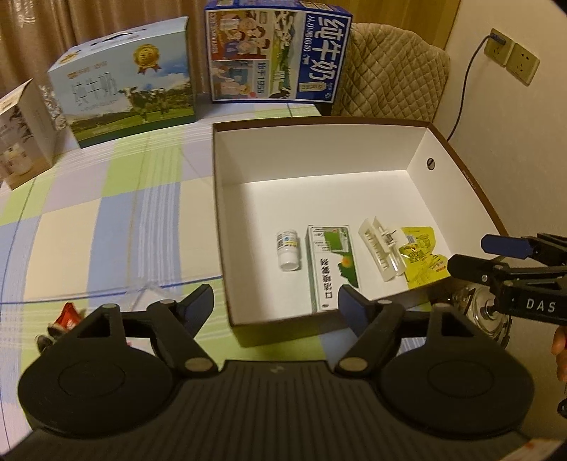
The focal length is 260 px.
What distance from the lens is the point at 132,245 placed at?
33.4cm

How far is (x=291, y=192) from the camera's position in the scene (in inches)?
15.75

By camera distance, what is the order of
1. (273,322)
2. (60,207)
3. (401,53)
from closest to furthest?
(273,322) → (60,207) → (401,53)

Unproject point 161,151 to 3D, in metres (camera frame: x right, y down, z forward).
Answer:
(-0.213, -0.135, 0.439)

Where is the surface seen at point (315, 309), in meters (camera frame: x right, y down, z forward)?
(0.042, 0.094, 0.284)

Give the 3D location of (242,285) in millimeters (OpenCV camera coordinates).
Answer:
(-42, 73, 315)

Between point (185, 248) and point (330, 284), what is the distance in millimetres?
194

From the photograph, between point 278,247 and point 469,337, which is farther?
point 278,247

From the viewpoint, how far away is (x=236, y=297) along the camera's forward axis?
0.306 metres

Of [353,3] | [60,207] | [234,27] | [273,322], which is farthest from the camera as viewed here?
[353,3]

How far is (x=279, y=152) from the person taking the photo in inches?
14.33

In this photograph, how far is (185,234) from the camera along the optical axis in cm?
35.1

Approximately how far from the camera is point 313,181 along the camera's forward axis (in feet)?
1.365

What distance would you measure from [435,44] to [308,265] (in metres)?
0.764

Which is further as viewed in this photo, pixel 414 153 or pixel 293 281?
pixel 414 153

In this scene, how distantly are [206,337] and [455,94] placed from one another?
2.896 ft

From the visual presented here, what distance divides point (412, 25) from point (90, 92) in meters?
0.781

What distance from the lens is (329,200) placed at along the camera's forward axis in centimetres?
39.7

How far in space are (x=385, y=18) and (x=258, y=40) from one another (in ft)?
1.169

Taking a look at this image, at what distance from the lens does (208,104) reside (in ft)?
1.729

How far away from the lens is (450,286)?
250mm

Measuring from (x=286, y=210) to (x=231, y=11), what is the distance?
1.231ft

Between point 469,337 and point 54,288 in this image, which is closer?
point 469,337
